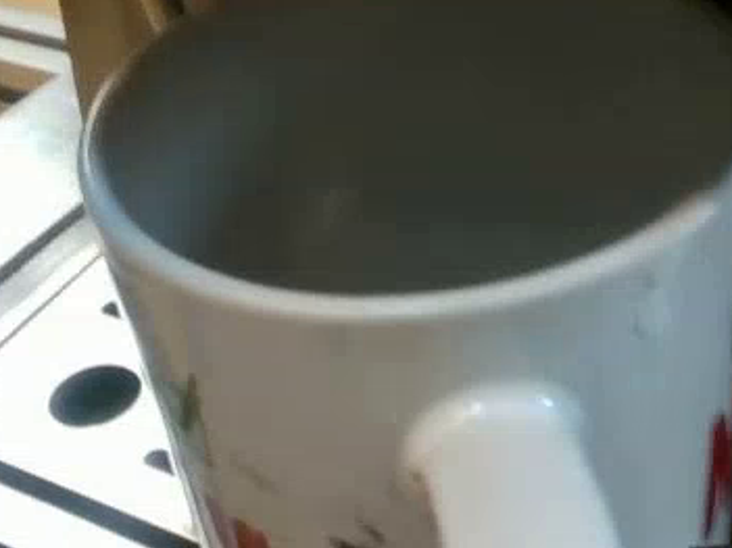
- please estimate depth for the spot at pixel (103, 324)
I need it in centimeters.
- 29 cm
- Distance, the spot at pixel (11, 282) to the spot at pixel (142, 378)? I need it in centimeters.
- 6 cm
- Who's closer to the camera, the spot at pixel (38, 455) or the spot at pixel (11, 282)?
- the spot at pixel (38, 455)
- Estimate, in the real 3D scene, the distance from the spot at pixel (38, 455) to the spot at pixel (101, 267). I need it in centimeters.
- 6 cm
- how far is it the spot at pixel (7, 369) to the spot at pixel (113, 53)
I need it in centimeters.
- 7 cm
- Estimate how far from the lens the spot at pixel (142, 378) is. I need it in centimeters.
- 27 cm
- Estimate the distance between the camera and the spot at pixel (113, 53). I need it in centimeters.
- 29 cm
